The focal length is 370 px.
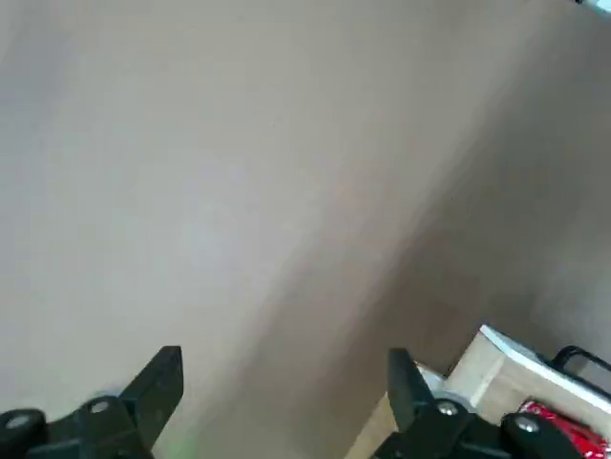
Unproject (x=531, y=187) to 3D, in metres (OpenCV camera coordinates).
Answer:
(0.328, -0.069, 0.537)

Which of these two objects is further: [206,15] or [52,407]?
[52,407]

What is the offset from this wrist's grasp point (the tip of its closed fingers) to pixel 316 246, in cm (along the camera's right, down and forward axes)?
(2.3, -3.3, 41.9)

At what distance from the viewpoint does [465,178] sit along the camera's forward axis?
543 millimetres

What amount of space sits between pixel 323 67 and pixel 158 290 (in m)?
0.433

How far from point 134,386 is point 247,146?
48.7cm

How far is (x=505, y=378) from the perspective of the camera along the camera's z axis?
494mm

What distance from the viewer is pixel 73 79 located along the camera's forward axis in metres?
0.569

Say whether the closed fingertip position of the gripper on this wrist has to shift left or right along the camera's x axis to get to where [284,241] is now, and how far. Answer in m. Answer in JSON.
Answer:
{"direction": "left", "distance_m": 0.028}

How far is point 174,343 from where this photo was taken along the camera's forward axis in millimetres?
618

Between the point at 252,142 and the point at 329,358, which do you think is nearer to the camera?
the point at 252,142

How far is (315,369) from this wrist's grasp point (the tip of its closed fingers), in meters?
0.480

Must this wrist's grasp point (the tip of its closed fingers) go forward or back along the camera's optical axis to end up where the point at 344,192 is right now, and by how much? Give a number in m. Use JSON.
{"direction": "forward", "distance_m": 0.404}

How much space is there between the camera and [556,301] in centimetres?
55.7

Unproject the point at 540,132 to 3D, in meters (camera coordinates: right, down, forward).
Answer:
(0.334, -0.146, 0.525)

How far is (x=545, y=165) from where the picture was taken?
53.1 centimetres

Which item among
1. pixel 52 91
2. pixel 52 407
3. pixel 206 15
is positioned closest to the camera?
pixel 206 15

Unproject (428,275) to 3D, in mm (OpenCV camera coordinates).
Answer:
(186, 63, 568)

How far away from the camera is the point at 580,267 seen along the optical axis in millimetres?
547

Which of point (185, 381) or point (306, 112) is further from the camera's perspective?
point (185, 381)

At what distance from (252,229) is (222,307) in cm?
13.9

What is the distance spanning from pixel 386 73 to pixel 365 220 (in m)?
0.215

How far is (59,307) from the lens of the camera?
2.052 feet

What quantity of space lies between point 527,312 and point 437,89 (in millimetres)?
361

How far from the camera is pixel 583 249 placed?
543 millimetres

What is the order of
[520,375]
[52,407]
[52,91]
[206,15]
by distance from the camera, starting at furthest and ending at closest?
[52,407]
[52,91]
[206,15]
[520,375]

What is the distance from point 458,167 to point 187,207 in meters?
0.416
